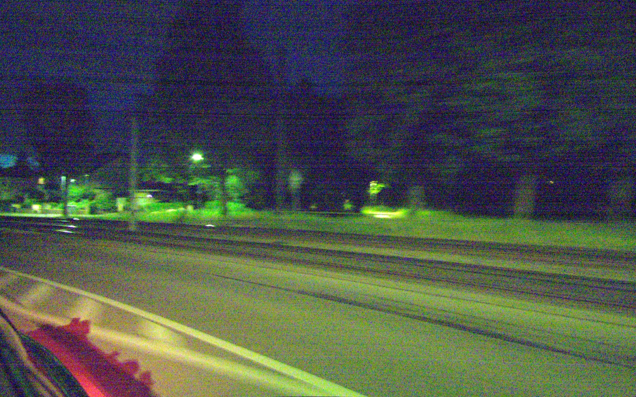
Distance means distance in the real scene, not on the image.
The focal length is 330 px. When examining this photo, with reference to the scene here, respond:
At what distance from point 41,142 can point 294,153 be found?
79.1 ft

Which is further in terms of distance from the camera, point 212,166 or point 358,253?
point 212,166

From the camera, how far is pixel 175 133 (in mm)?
22804

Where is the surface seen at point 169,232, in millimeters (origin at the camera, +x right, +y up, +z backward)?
(-7932, -1887, -18217)

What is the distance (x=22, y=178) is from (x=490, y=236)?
9203cm

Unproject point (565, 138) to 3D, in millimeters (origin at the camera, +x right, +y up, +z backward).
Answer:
(8714, 1978, -11411)

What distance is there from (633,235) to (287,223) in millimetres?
14337

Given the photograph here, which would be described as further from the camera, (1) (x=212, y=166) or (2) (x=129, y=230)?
(1) (x=212, y=166)

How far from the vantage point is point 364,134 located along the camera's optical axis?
1837 cm

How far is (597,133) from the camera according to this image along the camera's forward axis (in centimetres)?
1108

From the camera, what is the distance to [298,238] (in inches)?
595

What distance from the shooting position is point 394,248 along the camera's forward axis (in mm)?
11146

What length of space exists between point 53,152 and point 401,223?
32404 mm

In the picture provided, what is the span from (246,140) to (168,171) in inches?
318

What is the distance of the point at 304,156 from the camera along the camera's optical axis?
87.8 feet

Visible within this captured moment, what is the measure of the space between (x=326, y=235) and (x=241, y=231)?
5301 millimetres

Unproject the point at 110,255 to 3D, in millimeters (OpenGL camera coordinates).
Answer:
(-5858, -1625, -9539)

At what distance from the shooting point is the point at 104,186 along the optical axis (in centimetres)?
5426

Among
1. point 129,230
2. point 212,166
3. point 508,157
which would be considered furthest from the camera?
point 212,166

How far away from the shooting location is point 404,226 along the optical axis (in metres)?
14.8

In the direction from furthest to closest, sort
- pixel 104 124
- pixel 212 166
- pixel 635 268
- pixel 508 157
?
pixel 212 166 → pixel 104 124 → pixel 508 157 → pixel 635 268

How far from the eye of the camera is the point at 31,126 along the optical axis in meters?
30.1

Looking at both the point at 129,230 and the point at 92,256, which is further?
the point at 129,230
